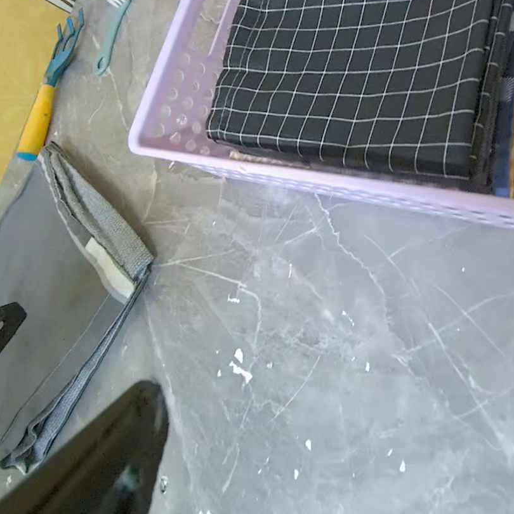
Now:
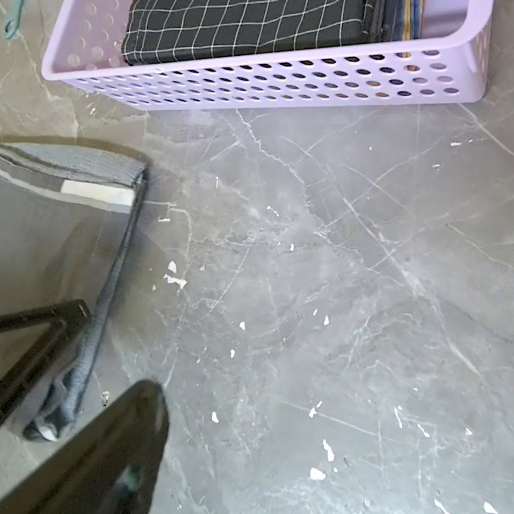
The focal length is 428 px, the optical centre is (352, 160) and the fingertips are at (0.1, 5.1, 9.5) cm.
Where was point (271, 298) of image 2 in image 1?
[342, 421]
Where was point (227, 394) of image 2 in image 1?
out of view
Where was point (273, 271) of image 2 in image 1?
[344, 390]
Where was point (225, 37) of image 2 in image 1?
[313, 131]
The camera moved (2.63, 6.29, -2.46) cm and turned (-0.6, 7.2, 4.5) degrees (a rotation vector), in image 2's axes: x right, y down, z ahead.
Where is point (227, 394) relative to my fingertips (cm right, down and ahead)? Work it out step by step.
In image 1: out of view, so can't triangulate
Depth by eye ≈ 28.1 cm
Right of the camera ≈ -8.2 cm
Down from the camera ≈ 14.4 cm
From the fingertips = (right, down, depth) − fingertips = (-8.2, 14.4, 28.1) − (0.1, 5.1, 9.5) = (-8.3, 9.3, 18.6) cm
Between the fingers? no
